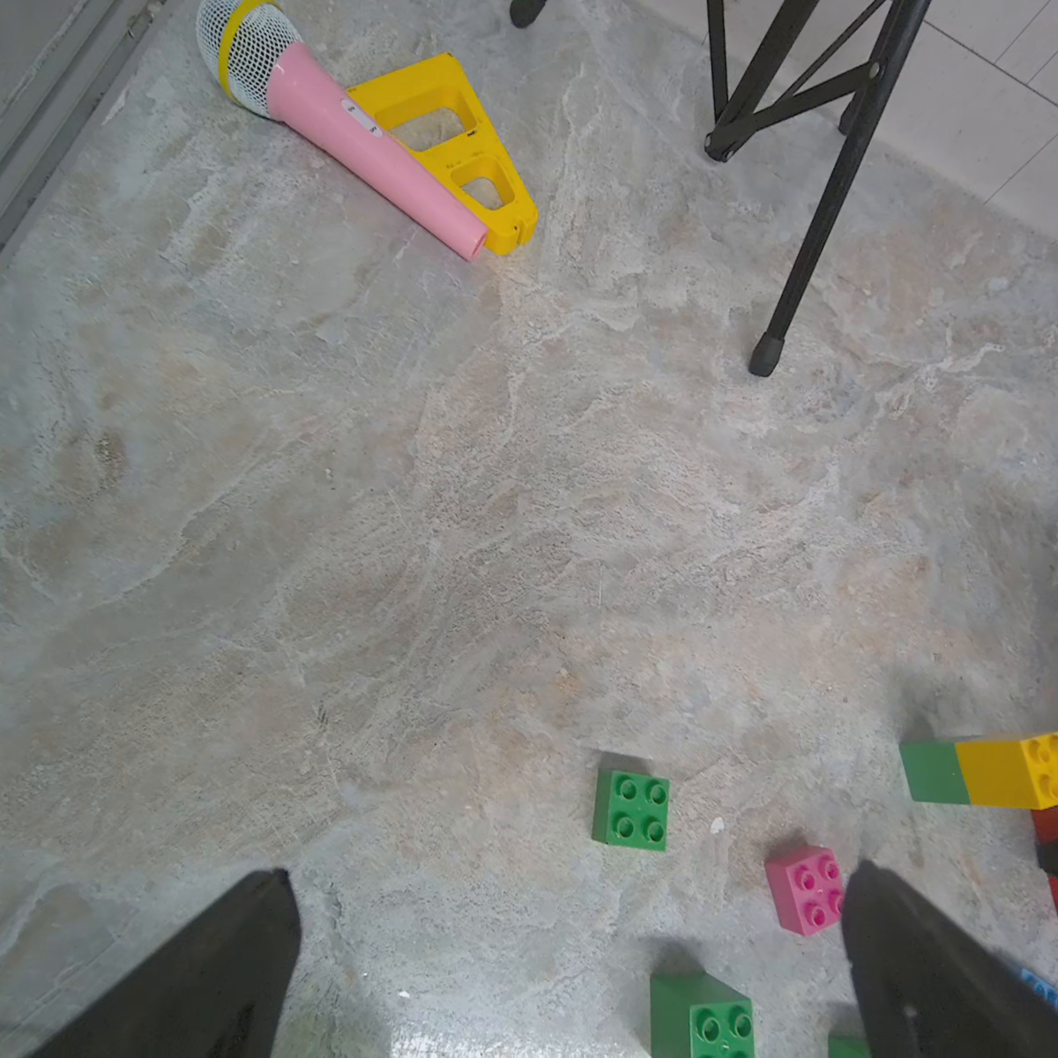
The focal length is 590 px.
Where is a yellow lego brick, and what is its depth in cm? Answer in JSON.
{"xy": [1015, 769], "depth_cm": 31.3}
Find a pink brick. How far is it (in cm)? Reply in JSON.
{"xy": [803, 875], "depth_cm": 30.1}
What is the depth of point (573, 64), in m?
0.431
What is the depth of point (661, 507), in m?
0.353
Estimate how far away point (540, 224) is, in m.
0.382
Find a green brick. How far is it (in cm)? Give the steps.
Position in the image: (697, 1011)
Edge pixels: (651, 1015), (752, 1015)
Size in pixels = 752 - 651 = 101 px
Physical size: about 4.5 cm
Distance from the camera = focal length * physical size / size in pixels = 590 * 4.5 / 101 = 26.3 cm
